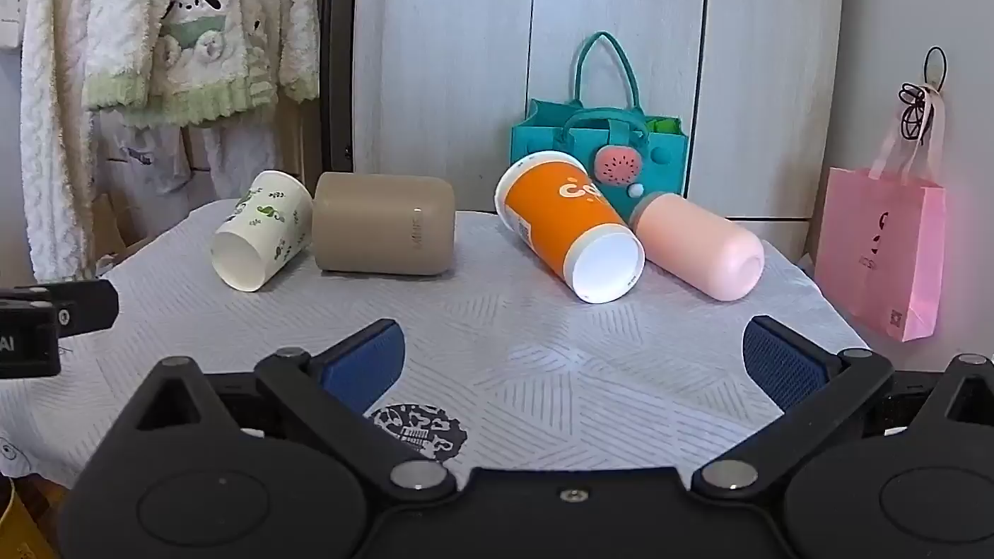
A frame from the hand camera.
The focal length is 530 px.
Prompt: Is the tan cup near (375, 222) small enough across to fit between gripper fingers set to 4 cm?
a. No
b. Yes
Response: a. No

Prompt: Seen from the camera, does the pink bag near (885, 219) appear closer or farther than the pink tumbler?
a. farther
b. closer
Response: a. farther

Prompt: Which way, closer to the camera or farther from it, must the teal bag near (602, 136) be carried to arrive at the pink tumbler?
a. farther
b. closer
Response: b. closer

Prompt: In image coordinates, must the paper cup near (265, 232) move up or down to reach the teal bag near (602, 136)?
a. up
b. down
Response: a. up

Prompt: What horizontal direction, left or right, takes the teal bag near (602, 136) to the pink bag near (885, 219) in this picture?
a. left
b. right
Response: b. right

